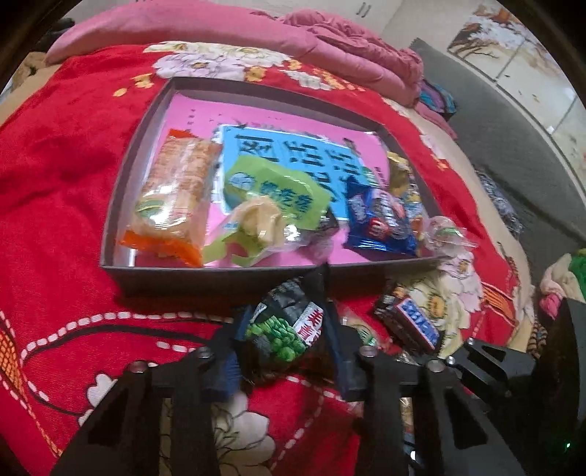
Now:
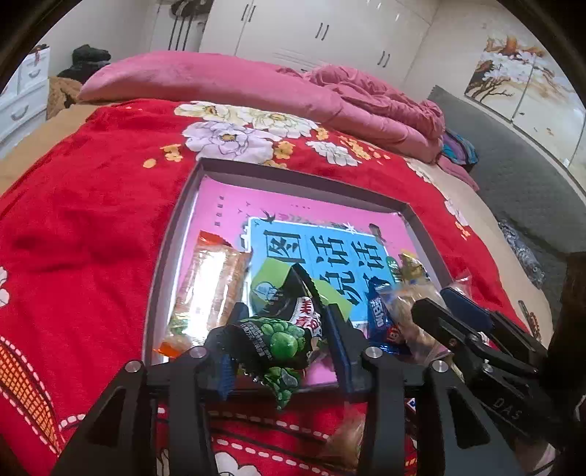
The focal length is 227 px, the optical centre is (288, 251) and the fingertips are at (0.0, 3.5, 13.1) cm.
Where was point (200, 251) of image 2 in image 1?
[168, 142]
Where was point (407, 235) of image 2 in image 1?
[382, 152]
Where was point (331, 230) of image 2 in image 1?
[305, 137]
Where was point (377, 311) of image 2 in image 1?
[356, 207]
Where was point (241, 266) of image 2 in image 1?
[211, 153]
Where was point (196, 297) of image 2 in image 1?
[164, 180]
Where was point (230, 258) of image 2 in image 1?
[200, 146]
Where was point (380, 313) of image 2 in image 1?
[360, 208]
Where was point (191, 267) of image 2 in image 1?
[159, 155]
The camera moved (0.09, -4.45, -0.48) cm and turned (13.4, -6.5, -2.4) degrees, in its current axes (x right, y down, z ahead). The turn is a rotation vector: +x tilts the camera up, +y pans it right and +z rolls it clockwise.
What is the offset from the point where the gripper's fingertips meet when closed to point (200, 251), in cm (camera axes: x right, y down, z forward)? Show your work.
Match in image 1: (168, 142)
Lens distortion: too large to triangulate
Depth ≈ 15.3 cm
Right of the camera ≈ -6.3 cm
Down from the camera ≈ 0.0 cm
From the fingertips = (right, down, depth) − fingertips = (-6.3, 0.0, 15.3) − (0.0, 3.5, 13.1) = (-6.3, -3.5, 2.2) cm
Would closing now pinch that exact spot? no
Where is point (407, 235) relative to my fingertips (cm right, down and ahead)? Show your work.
Match in image 1: (382, 152)
Lens distortion: too large to triangulate
Depth ≈ 29.5 cm
Right of the camera ≈ 17.1 cm
Down from the camera ≈ -2.3 cm
From the fingertips = (right, down, depth) − fingertips = (17.1, -2.3, 29.5) − (0.0, 3.5, 13.1) = (17.1, -5.8, 16.4) cm
Would closing now pinch that exact spot? no
